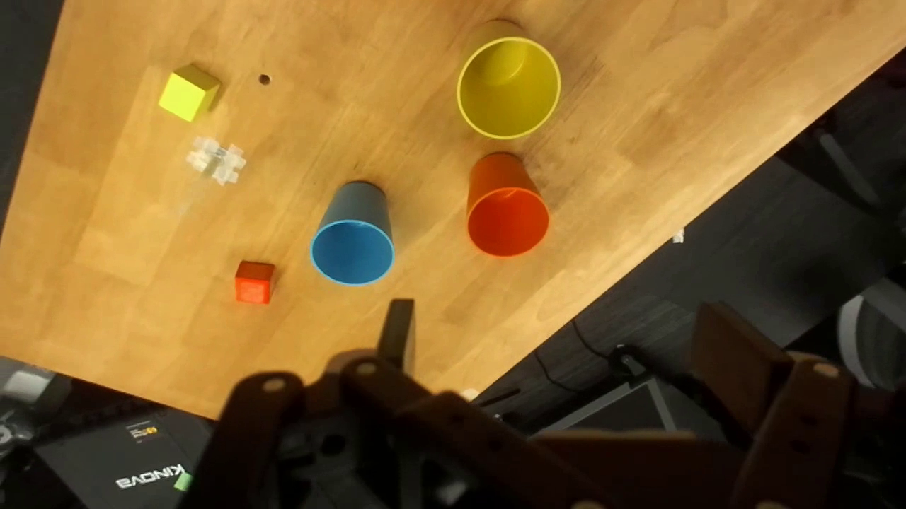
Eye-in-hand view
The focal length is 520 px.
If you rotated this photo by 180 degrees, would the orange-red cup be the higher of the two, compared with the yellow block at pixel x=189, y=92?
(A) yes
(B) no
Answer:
A
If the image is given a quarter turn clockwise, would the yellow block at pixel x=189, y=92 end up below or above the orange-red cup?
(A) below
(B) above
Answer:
B
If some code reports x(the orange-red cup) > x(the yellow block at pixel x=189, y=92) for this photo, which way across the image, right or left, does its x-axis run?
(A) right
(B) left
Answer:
A
